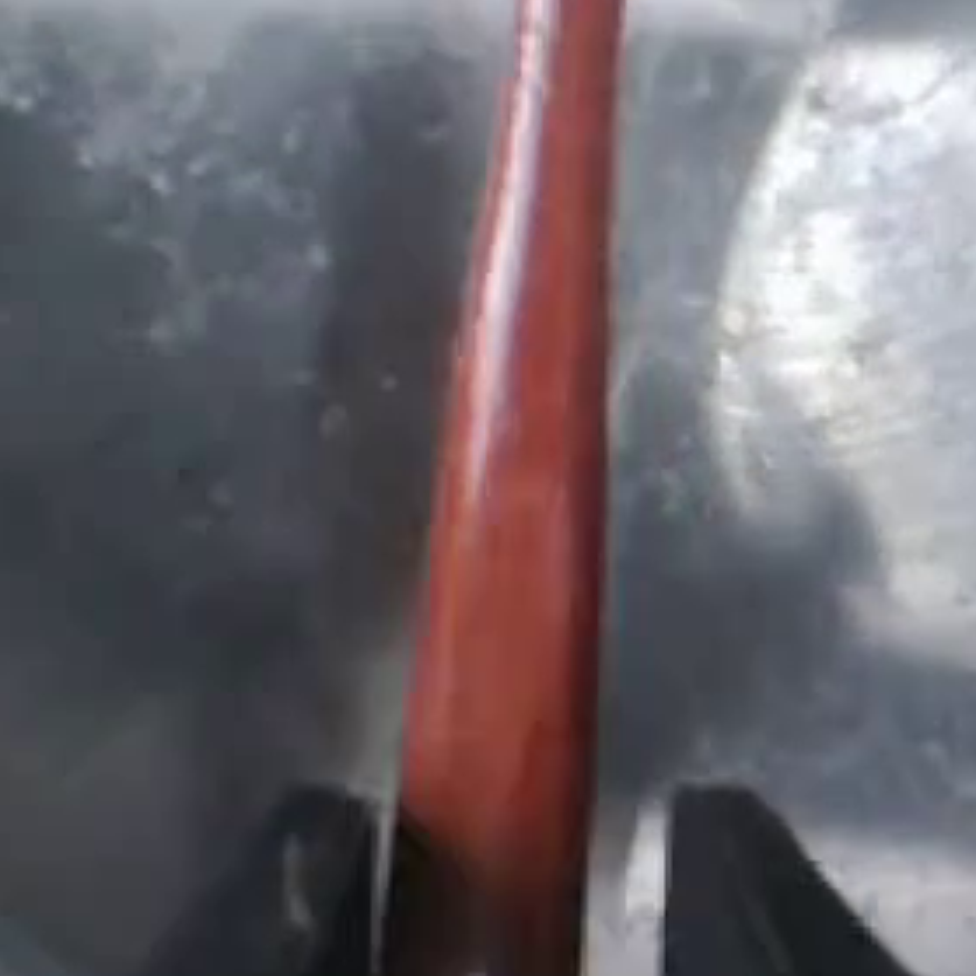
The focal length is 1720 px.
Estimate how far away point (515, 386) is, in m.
0.11
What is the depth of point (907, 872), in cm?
15.9
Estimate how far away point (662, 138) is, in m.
0.14
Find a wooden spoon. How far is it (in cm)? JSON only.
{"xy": [498, 736], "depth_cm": 10.8}
